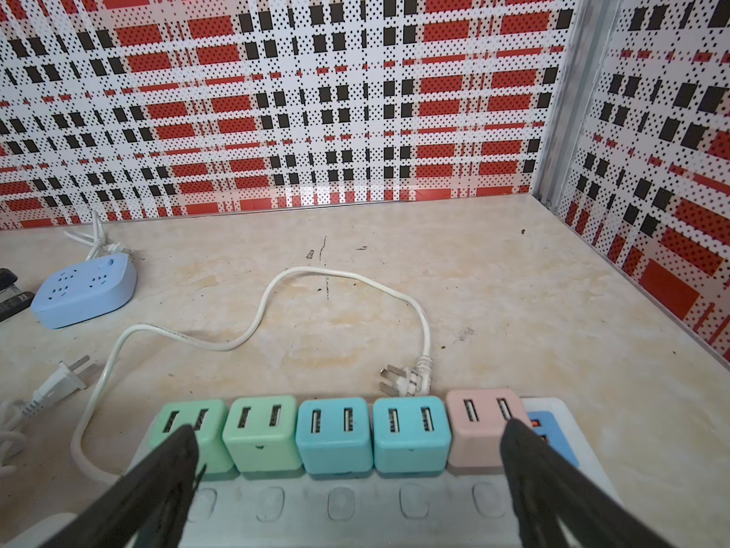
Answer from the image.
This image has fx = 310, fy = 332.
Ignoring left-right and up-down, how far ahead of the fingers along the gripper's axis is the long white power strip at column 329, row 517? 3.7 cm.
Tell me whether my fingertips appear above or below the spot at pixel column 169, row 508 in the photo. Above.
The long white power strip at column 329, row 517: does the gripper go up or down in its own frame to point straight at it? Down.
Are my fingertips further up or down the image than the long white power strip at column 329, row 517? Up.
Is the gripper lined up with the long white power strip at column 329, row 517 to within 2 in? Nope.
